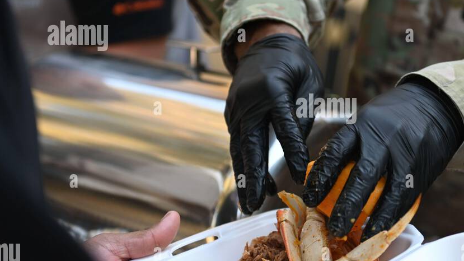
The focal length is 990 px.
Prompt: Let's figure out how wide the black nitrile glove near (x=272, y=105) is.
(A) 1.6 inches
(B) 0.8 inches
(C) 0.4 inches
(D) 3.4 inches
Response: (D)

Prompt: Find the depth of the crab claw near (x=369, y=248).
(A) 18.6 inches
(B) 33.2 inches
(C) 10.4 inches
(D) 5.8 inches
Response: (B)

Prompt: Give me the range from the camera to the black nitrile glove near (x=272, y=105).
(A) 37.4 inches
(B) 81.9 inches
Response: (A)

